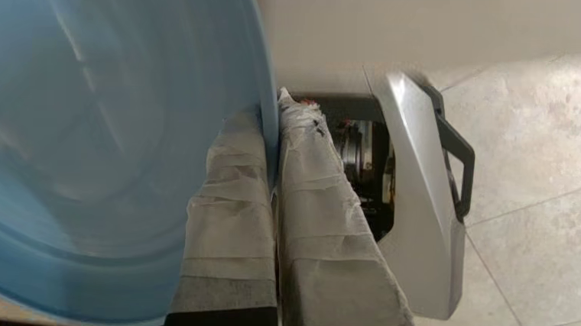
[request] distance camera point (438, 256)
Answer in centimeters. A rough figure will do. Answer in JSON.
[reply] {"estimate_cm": 99}
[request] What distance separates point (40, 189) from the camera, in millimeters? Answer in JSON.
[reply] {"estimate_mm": 206}
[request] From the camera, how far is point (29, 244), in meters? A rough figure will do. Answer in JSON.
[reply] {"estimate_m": 0.20}
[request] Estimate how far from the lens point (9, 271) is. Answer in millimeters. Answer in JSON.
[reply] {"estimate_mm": 196}
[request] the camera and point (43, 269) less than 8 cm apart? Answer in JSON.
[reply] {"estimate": false}
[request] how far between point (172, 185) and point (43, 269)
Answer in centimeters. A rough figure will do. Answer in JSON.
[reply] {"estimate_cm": 7}
